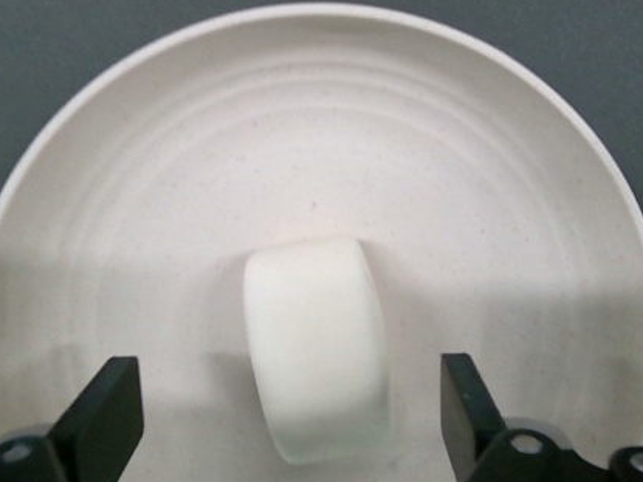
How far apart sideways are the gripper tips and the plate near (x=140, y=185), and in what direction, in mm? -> Left: 46 mm
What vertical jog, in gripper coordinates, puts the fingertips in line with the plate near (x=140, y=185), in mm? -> Up: 57 mm
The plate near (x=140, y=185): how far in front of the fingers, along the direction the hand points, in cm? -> 2.0 cm
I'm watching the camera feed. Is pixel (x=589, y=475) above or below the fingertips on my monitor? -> Below
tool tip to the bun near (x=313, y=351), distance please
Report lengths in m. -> 0.014 m
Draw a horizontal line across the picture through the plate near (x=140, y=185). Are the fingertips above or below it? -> Below
